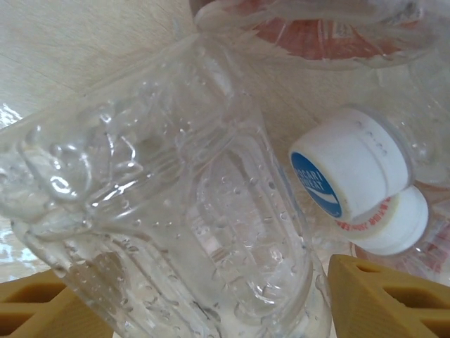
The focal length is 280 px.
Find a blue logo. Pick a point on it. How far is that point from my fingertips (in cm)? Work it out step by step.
Where the fingertips would meet: at (225, 267), depth: about 9.4 cm
Blue logo: at (318, 186), depth: about 8.5 cm
Forward = object depth - fingertip depth = 8.5 - 9.4 = -0.9 cm
Right of the fingertips: about 2.8 cm
Down from the fingertips: about -2.8 cm
Total distance = sqrt(forward^2 + right^2 + down^2) = sqrt((-0.9)^2 + 2.8^2 + (-2.8)^2) = 4.1 cm
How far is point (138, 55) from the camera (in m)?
0.091
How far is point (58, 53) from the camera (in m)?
0.084
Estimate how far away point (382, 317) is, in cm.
6.1
